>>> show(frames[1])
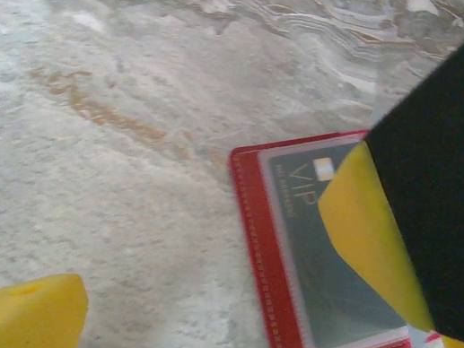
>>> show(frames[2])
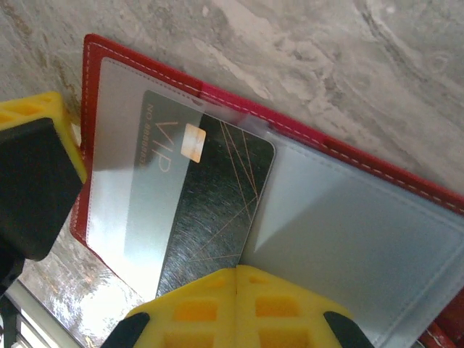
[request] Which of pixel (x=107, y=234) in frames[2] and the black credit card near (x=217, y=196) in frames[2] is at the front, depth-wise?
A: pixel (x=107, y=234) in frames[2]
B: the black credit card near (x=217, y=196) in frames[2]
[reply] B
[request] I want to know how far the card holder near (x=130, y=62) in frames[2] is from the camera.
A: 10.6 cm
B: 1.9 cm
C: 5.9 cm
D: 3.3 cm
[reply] A
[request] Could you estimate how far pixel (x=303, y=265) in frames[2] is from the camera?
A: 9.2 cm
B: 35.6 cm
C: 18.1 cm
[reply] A
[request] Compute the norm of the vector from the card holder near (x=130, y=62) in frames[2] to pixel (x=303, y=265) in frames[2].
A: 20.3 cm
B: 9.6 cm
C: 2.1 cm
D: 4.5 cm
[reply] B
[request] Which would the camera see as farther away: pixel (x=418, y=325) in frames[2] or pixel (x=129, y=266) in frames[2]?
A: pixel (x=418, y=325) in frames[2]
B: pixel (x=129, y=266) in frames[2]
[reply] B
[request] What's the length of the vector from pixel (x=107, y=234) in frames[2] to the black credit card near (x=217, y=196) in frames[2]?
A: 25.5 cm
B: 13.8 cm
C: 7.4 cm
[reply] C
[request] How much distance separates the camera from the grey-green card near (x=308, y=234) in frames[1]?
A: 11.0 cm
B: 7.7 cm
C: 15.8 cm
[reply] C
